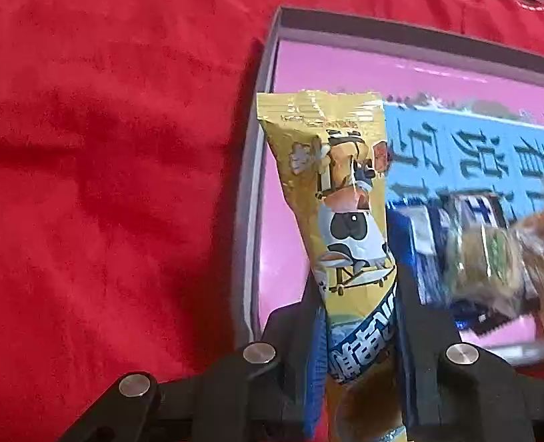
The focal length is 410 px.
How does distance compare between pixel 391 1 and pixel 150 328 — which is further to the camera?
pixel 391 1

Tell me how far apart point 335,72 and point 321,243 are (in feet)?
0.642

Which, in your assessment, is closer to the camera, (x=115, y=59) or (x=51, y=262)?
(x=51, y=262)

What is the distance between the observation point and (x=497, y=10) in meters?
0.303

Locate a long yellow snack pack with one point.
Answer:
[351,219]

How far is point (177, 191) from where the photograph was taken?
0.711 feet

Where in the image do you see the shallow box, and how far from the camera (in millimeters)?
(268,59), 236 millimeters

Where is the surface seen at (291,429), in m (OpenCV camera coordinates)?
(0.002, 0.041, 0.074)

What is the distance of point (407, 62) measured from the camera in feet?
0.896

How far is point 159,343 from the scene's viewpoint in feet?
0.604

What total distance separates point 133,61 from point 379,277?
0.714 ft

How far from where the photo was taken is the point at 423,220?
0.599 feet

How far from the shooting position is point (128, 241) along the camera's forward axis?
0.676 feet

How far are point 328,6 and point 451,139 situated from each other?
0.478 ft

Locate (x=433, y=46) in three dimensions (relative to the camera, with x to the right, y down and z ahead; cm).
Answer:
(11.5, -12.8, 26.4)

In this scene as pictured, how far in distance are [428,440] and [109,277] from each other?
170 mm

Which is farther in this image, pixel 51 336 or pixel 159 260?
pixel 159 260

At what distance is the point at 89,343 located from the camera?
0.175 metres

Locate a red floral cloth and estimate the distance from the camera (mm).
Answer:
[75,112], 216 mm

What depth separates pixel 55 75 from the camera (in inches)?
8.70
